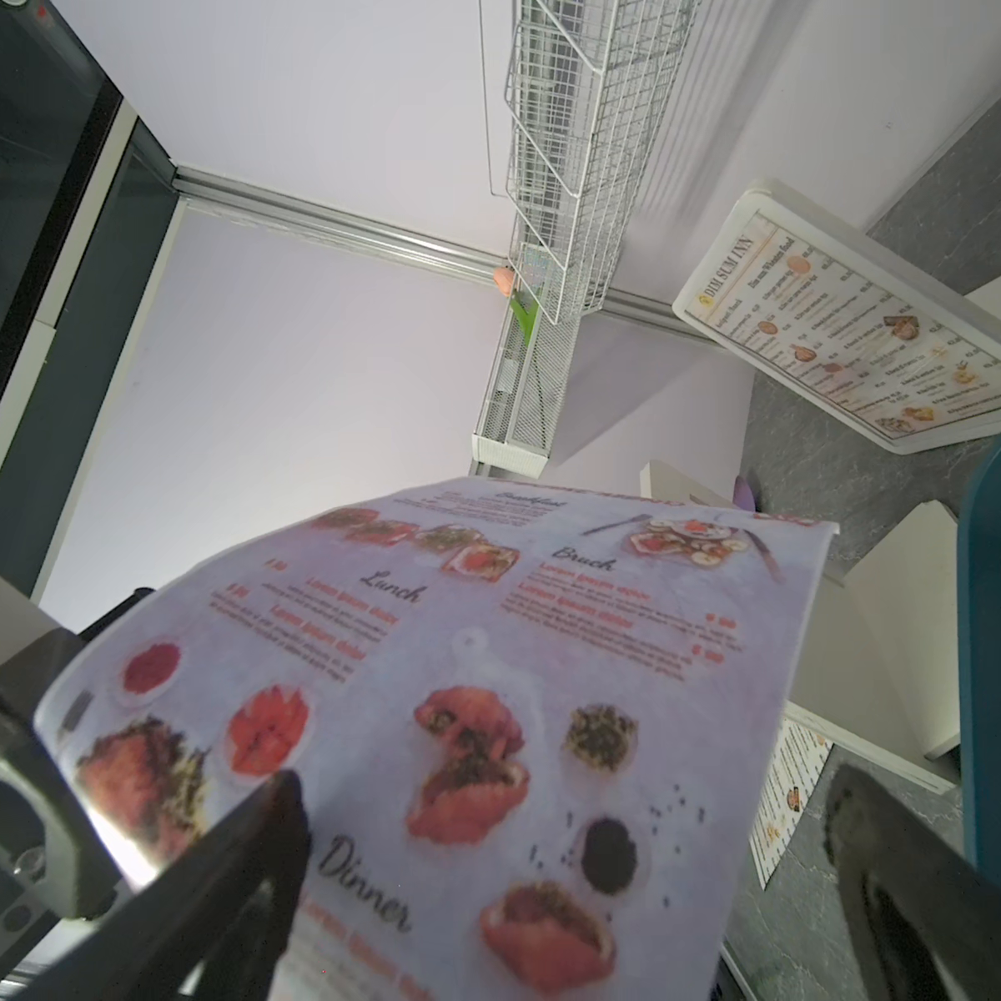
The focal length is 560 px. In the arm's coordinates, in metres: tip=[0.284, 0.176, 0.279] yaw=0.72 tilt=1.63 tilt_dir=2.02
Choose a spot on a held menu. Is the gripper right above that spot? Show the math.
Held menu: at (478, 693)
Where the gripper would land: (567, 806)
Offset right in the image ≈ 0.009 m (measured parallel to the ground, though from here the point appears left of the landing spot)
Offset up in the image ≈ 0.010 m
Image right, in the arm's axes = (cos(yaw), sin(yaw)) = (cos(0.72), sin(0.72)) = (0.752, 0.659)
Image up, in the arm's axes = (-sin(yaw), cos(yaw)) = (-0.659, 0.752)
Move = offset right × image right + offset up × image up = 0.009 × (0.752, 0.659) + 0.010 × (-0.659, 0.752) = (0.000, 0.013) m
Target = tip + move = (0.284, 0.176) + (0.000, 0.013) = (0.284, 0.189) m
Length of the move = √(0.000² + 0.013²) = 0.013 m
Lined up (within 0.02 m)? 0.013 < 0.02, so yes
